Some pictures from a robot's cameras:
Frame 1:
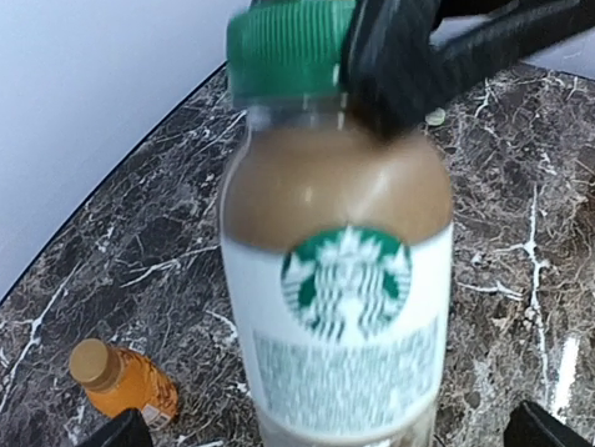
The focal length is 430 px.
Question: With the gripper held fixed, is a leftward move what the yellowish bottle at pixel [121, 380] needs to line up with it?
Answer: no

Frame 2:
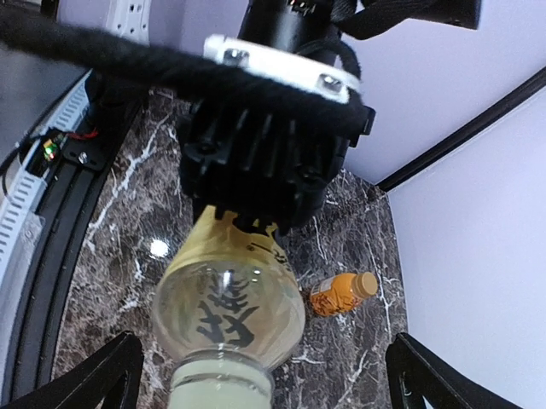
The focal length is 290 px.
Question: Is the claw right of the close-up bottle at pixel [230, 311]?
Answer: yes

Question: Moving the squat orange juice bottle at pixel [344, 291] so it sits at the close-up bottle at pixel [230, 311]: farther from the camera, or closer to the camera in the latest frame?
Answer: closer

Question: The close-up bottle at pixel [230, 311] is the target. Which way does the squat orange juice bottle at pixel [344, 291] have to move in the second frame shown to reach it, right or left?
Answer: left

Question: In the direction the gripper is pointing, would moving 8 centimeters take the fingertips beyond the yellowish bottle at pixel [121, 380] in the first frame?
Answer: no

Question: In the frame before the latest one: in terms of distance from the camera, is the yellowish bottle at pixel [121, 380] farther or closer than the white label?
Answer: farther

